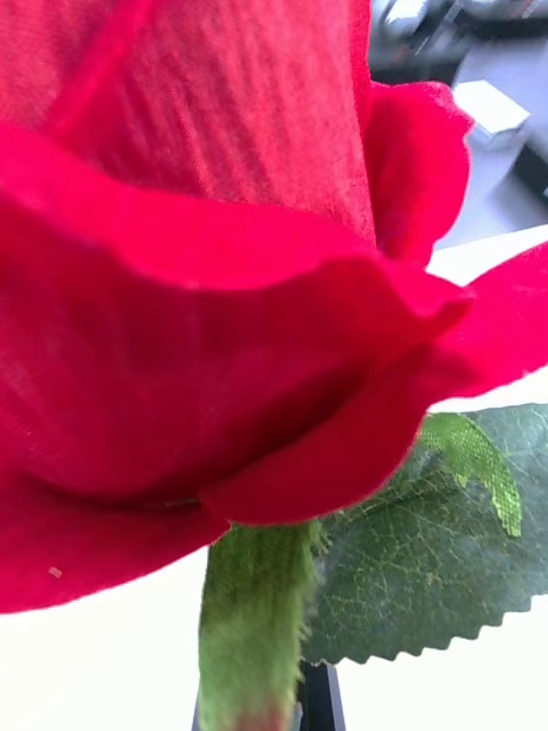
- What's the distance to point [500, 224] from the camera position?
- 74.0 inches
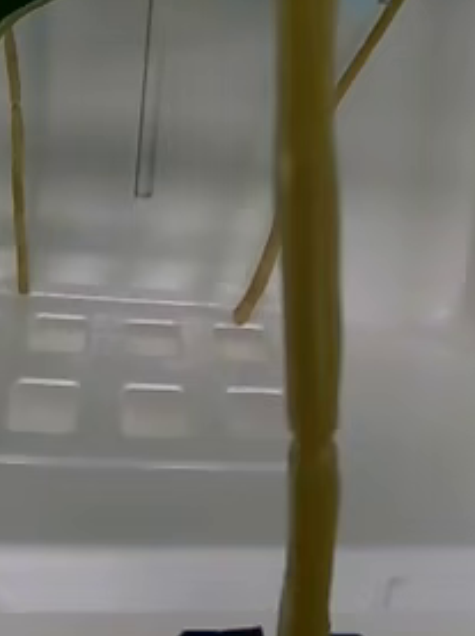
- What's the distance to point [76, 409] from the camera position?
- 8.5 inches
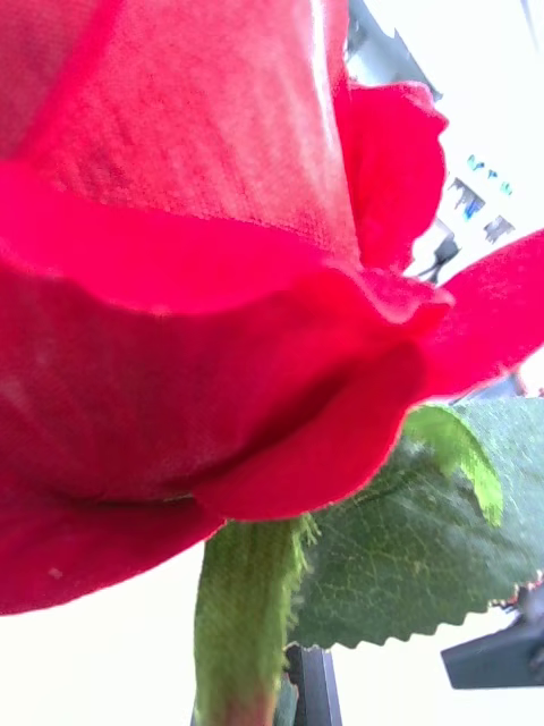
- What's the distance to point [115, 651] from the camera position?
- 16.3 inches
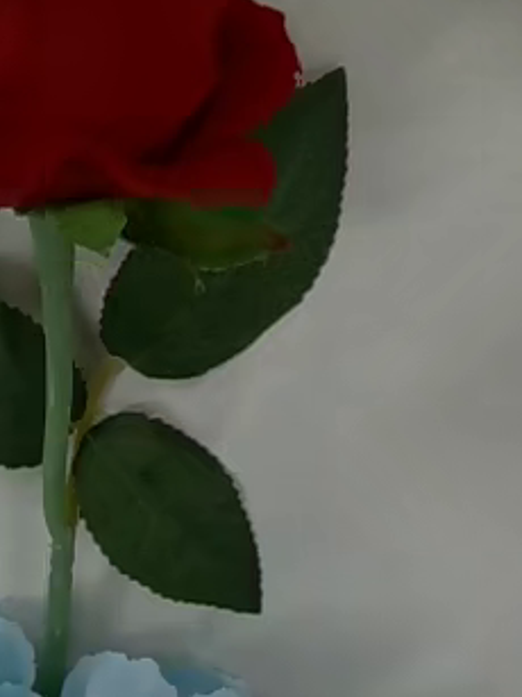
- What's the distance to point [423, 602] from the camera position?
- 8.5 inches
